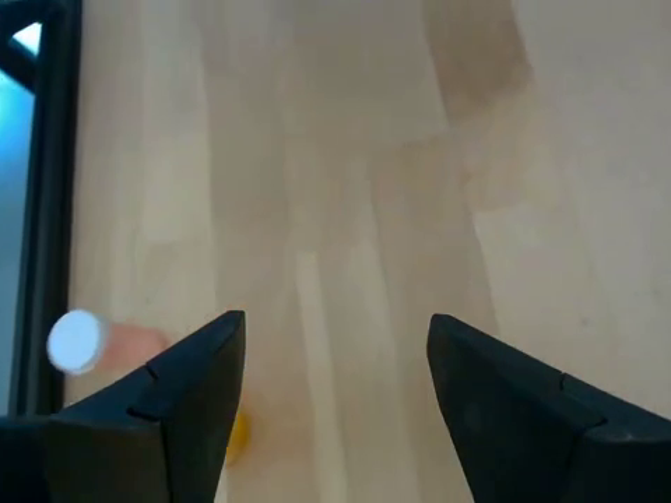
The distance from the camera to point (565,49) is twenty-five centimetres.
Checking point (352,376) against point (488,425), the farther from the camera turns out to be point (352,376).
Of the pair point (449,401) and point (464,261), the one farther out is point (464,261).
The depth of point (400,59) is twenty-seven centimetres.
The picture puts point (178,249) at a depth of twenty-six centimetres.
